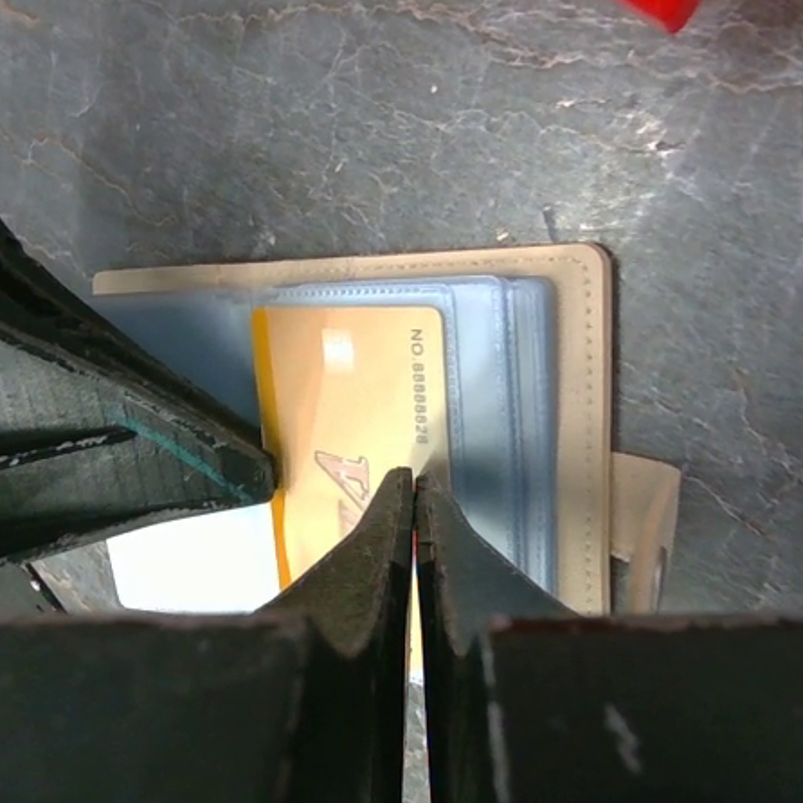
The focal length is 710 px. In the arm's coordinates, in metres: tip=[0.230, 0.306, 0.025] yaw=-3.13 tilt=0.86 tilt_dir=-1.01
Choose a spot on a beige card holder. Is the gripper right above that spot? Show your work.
Beige card holder: at (577, 270)
Going straight down, the gripper lands at: (448, 470)
Offset right in the picture ≈ 0.031 m
Offset up in the picture ≈ 0.046 m
Picture right, in the arm's axes = (cos(yaw), sin(yaw)) = (cos(-3.13), sin(-3.13)) = (-1.000, -0.012)
Picture up, in the arm's axes = (-sin(yaw), cos(yaw)) = (0.012, -1.000)
Move = offset right · picture right + offset up · picture up = 0.031 · (-1.000, -0.012) + 0.046 · (0.012, -1.000) = (-0.030, -0.046) m
Goal = tip + move = (0.230, 0.306) + (-0.030, -0.046) = (0.200, 0.260) m
Distance to move = √((-0.030)² + (-0.046)²) = 0.055 m
Lined up (within 0.02 m)? 0.055 ≥ 0.02, so no
